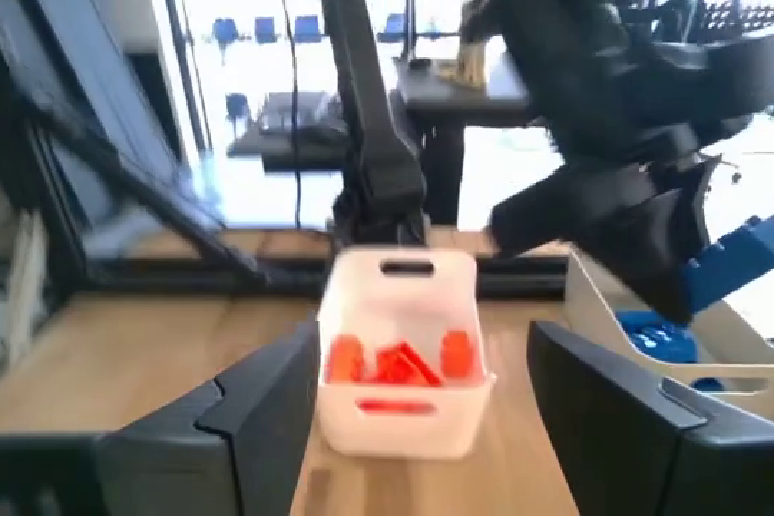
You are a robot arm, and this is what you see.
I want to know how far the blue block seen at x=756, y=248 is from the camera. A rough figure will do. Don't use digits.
twenty-four centimetres
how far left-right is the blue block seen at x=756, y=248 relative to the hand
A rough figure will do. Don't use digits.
right nineteen centimetres
